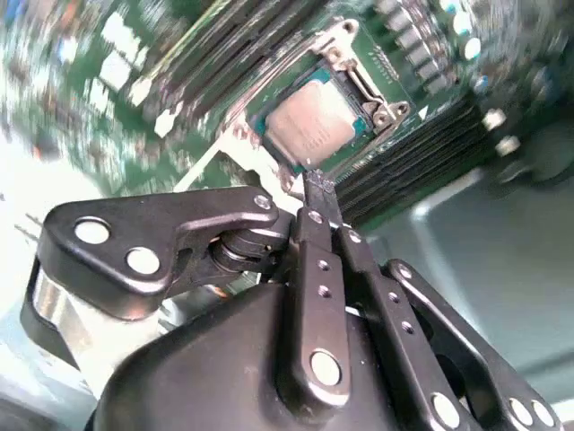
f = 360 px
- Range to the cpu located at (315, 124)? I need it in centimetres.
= 20.9
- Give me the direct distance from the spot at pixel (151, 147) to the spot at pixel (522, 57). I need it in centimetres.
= 22.4
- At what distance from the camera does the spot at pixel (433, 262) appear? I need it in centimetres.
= 20.6
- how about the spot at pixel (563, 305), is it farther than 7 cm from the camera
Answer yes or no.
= yes
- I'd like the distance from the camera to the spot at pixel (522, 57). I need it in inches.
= 7.6
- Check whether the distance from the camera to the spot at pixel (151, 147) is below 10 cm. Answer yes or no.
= no
